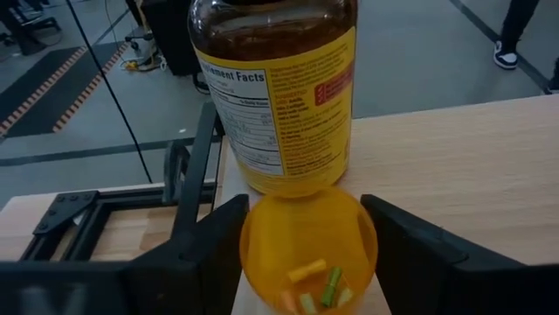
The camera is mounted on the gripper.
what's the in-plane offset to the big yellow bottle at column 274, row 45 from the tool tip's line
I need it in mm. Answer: left 13 mm and up 60 mm
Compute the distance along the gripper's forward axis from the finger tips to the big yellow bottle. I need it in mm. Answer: 14 mm
